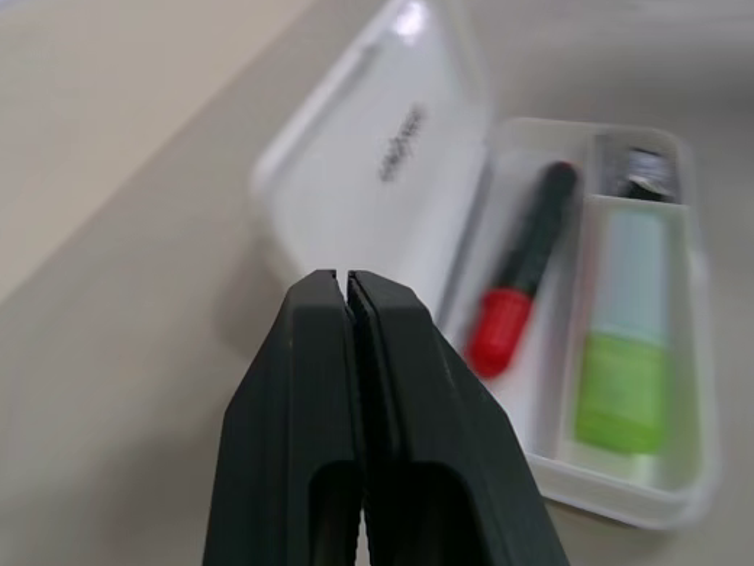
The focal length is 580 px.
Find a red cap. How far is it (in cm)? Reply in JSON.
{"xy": [505, 308], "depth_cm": 20.7}
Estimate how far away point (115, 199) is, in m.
0.33
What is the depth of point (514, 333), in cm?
20.2
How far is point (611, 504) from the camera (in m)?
0.16
